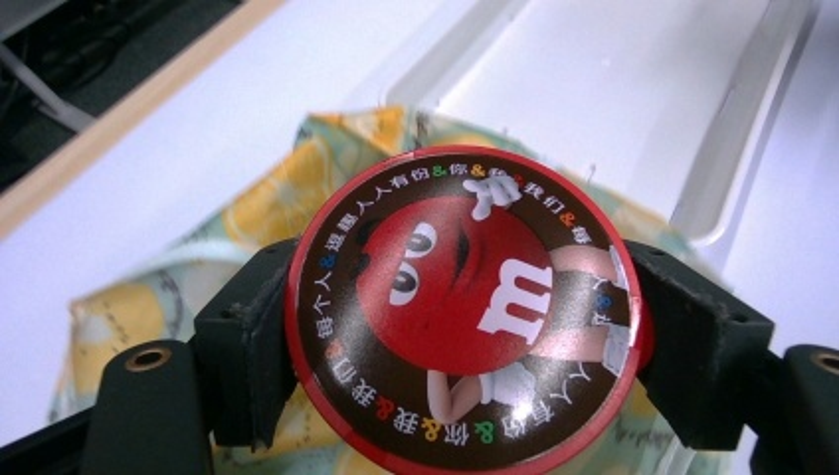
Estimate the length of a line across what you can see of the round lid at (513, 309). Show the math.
Real size ≈ 6.0 cm
Opposite edges: (285, 309), (640, 309)
Size in the image = 640 - 285 = 355 px
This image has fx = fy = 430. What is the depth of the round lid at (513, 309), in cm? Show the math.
Depth = focal length * real size / size in the image = 430 * 6.0 / 355 = 7.3 cm
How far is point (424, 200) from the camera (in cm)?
7.8
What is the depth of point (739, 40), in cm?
32.6
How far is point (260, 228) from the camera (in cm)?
15.8
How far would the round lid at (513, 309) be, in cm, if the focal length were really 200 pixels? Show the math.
Depth = focal length * real size / size in the image = 200 * 6.0 / 355 = 3.4 cm
